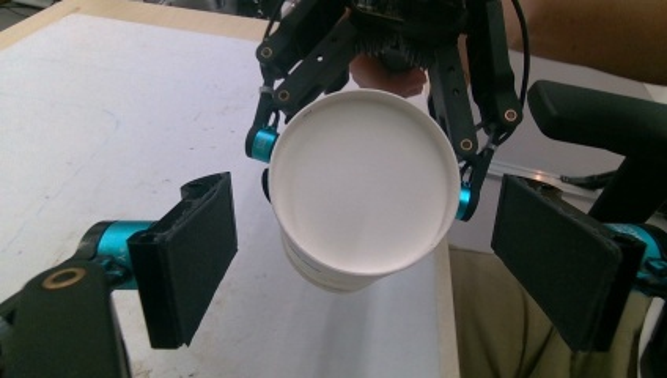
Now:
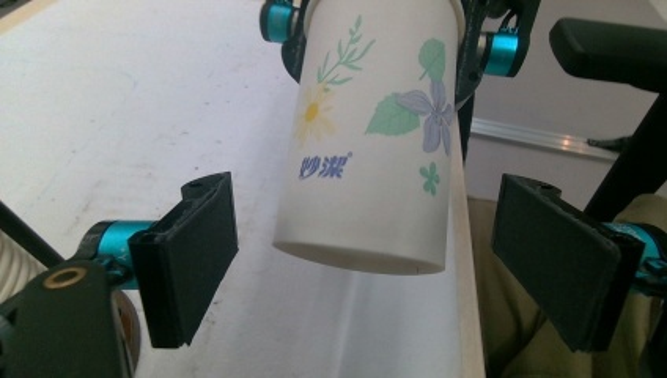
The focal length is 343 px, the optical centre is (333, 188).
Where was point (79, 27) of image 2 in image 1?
[62, 59]
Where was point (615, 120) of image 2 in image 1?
[586, 158]
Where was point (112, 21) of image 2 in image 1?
[98, 54]
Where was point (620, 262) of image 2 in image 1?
on the gripper
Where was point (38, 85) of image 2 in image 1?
[13, 122]
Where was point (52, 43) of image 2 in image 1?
[32, 75]
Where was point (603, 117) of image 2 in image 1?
[575, 154]
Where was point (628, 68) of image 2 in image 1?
[599, 133]
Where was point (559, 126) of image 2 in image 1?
[534, 162]
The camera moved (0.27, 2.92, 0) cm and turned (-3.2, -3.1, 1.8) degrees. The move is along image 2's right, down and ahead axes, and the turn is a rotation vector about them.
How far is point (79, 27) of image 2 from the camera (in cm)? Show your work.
Match in image 1: (62, 59)
Lens distortion: small
With the camera's turn undone = (62, 59) rotated by (3.2, 3.1, -1.8) degrees = (81, 51)
Disparity in y = 51 - 27 = 24 px
Pixels from centre = 51 - 188 = -137 px
Depth = (focal length * move down - pixels from centre * move ahead) / disparity = (343 * 2.92 - (-137) * 0) / 24 = (1001.56 - 0) / 24 = 1001.56 / 24 = 41.7 cm
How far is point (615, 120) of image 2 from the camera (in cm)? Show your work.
Match in image 1: (586, 158)
Lens distortion: small
With the camera's turn undone = (586, 158) rotated by (3.2, 3.1, -1.8) degrees = (616, 128)
Disparity in y = 128 - 120 = 8 px, too small to triangulate
Depth by eye ≈ 120.6 cm
